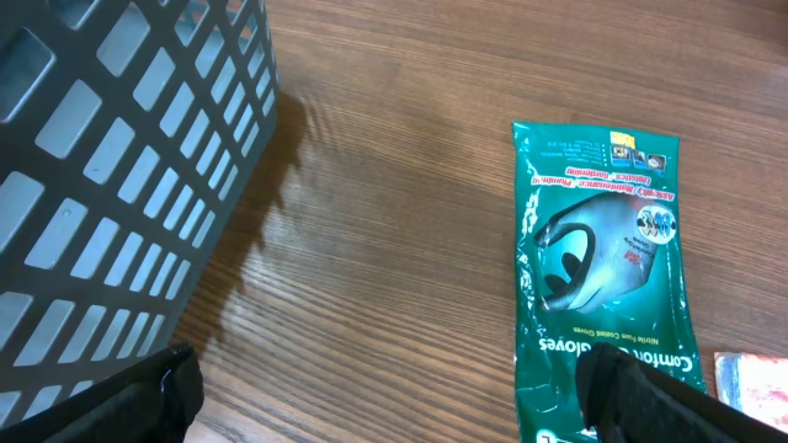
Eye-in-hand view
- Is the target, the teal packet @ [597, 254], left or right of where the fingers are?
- Right
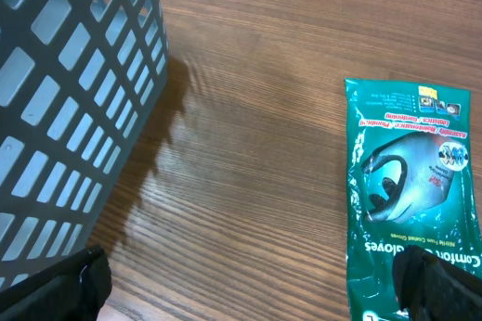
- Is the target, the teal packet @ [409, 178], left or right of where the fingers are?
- Right
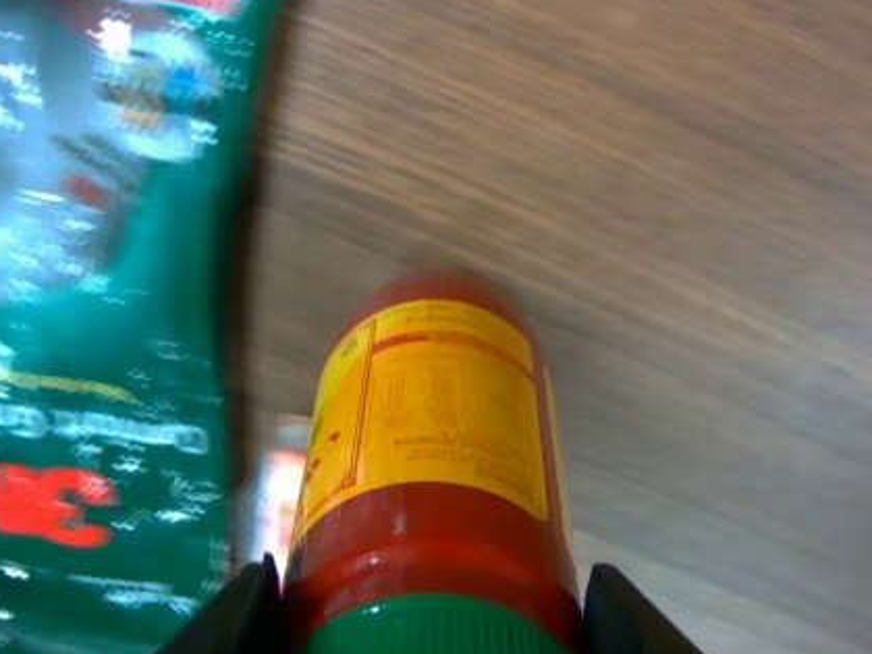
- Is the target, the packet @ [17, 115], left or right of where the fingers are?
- Left
